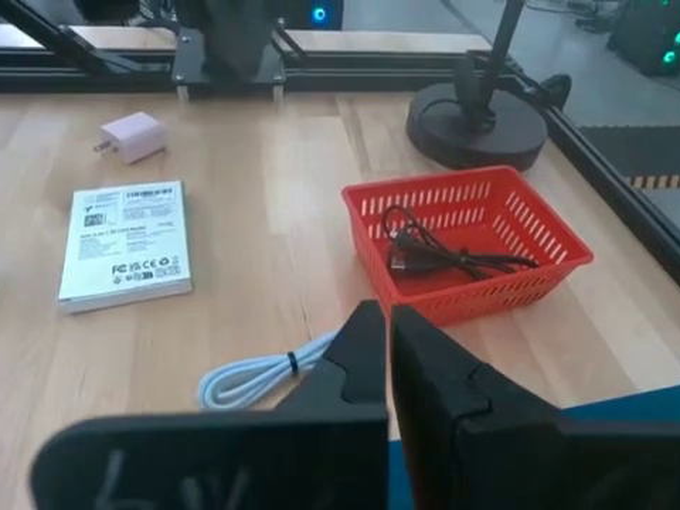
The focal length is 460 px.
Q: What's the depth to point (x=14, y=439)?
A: In camera coordinates, point (x=14, y=439) has a depth of 25.8 cm.
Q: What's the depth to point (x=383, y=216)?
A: In camera coordinates, point (x=383, y=216) has a depth of 36.4 cm.
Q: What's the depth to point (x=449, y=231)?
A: In camera coordinates, point (x=449, y=231) has a depth of 39.7 cm.
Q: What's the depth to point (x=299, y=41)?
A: In camera coordinates, point (x=299, y=41) has a depth of 65.0 cm.
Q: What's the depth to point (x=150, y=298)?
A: In camera coordinates, point (x=150, y=298) has a depth of 32.8 cm.
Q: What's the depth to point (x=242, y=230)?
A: In camera coordinates, point (x=242, y=230) has a depth of 38.5 cm.
